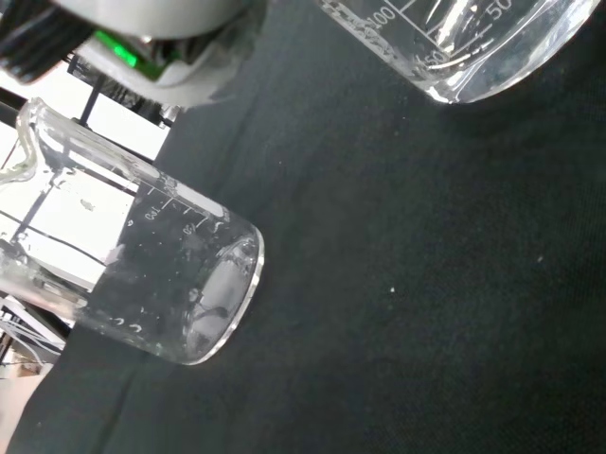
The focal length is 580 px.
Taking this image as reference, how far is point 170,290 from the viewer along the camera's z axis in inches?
8.15

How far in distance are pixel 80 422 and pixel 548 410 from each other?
292 mm

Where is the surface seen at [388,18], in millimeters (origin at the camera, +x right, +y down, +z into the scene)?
(20, -52, 143)

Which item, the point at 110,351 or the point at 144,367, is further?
the point at 110,351

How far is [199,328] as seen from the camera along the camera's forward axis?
213 millimetres

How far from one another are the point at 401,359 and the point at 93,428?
8.82 inches

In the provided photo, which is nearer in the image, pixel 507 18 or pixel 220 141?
pixel 507 18

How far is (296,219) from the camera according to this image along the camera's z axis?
219mm

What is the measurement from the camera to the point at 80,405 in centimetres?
34.3

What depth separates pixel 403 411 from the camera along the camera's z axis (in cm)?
12.4

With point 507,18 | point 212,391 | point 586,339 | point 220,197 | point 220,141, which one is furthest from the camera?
point 220,141

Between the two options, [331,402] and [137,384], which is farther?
[137,384]

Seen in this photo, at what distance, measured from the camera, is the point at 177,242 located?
0.21m

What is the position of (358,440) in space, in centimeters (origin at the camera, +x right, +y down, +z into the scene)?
(1.2, 4.8, 13.1)

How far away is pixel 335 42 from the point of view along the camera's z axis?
0.28 metres

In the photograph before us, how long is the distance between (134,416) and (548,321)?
0.20 meters

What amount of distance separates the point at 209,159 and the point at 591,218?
30.2cm

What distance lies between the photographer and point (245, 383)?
0.19 metres

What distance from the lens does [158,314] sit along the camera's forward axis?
0.679 ft

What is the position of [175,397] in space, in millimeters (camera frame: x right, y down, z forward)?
(-51, 68, 230)

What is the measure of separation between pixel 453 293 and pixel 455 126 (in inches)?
2.14

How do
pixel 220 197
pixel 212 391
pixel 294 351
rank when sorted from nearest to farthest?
pixel 294 351
pixel 212 391
pixel 220 197

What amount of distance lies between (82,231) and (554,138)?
14.3 cm
